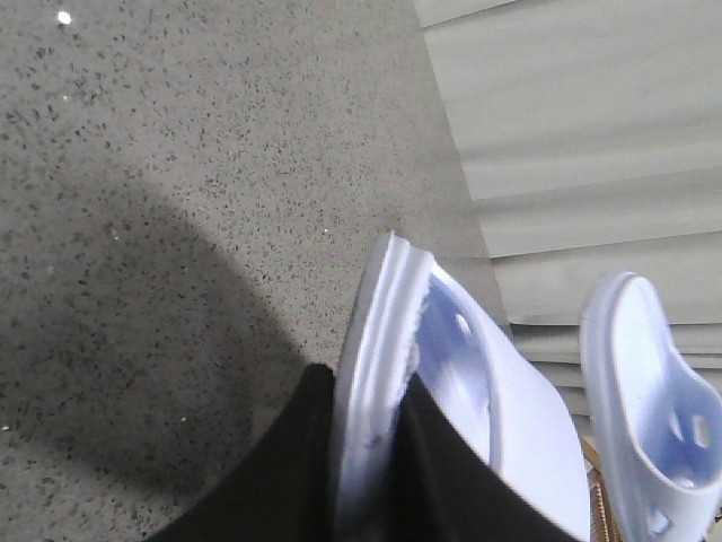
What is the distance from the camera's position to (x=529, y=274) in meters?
0.861

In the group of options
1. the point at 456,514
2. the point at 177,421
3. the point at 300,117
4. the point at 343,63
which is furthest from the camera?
the point at 343,63

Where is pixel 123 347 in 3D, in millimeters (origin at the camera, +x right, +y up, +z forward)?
(-88, -36, 206)

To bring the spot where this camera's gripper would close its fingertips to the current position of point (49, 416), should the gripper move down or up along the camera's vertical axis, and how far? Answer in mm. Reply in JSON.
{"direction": "down", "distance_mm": 20}

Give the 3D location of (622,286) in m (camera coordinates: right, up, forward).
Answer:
(0.116, -0.017, 0.249)

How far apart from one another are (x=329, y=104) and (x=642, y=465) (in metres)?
0.271

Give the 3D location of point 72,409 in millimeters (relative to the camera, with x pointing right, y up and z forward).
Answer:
(-95, -53, 185)

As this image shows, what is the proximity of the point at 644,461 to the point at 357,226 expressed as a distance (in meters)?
0.240

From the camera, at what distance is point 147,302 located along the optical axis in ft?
0.713

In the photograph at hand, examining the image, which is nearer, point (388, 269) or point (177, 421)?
point (388, 269)

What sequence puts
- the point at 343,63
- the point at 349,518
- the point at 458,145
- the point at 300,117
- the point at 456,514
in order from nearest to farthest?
the point at 456,514, the point at 349,518, the point at 300,117, the point at 343,63, the point at 458,145

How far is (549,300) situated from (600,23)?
1.560ft

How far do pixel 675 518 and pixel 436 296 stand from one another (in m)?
0.138

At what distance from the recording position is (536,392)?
135 millimetres

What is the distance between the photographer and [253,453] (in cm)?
7.9

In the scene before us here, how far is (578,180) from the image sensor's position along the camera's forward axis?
2.220 feet

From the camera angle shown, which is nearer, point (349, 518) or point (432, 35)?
point (349, 518)

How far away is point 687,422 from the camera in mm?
268

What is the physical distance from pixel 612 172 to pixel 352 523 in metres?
0.656

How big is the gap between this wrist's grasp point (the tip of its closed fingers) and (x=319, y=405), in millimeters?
25

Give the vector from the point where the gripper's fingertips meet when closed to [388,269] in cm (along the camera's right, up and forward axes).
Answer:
(0.6, 2.9, -0.9)

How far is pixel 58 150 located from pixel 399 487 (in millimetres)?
160

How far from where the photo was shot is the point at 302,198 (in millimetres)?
331

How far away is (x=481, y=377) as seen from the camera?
0.466ft

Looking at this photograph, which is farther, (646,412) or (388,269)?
(646,412)

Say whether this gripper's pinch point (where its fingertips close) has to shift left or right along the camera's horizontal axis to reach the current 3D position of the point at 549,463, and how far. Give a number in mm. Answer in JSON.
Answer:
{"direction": "right", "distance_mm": 43}

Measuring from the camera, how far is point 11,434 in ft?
0.547
